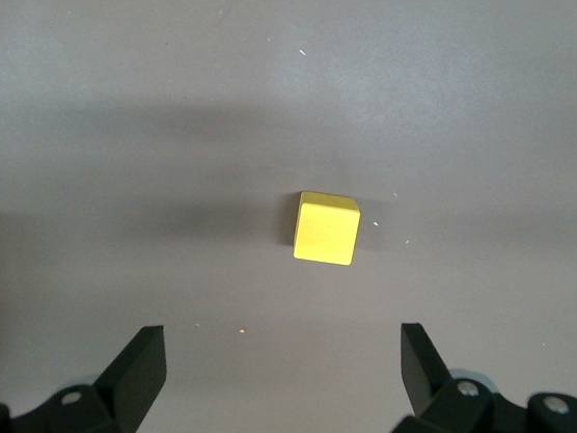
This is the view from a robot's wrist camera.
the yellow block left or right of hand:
right
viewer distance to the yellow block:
33.4 cm
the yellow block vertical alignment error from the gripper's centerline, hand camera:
up 0.3 cm
